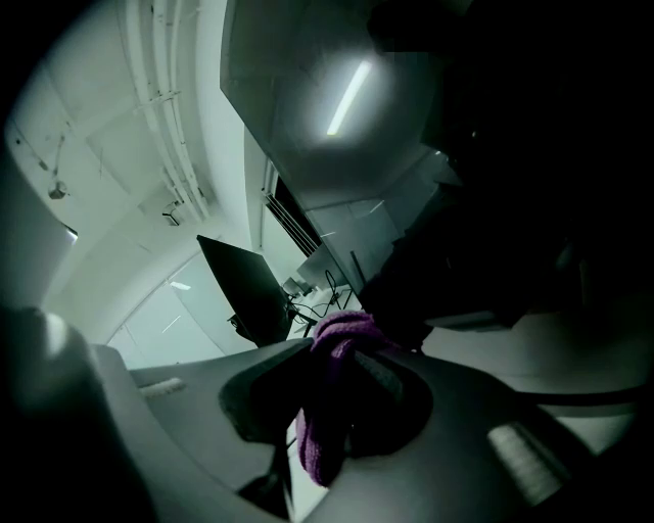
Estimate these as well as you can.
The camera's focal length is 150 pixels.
Which one's further back, the spot at (217, 138) or the spot at (244, 388)? Reply in plain English.
The spot at (217, 138) lies farther out.
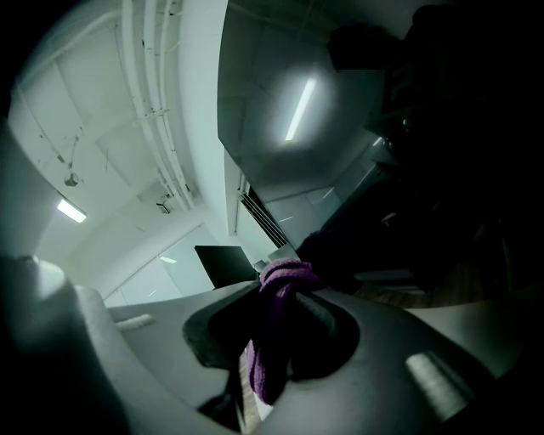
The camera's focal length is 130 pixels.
Which one's further back, the spot at (203, 195) or the spot at (173, 127)? Reply in plain English.
The spot at (203, 195) lies farther out.
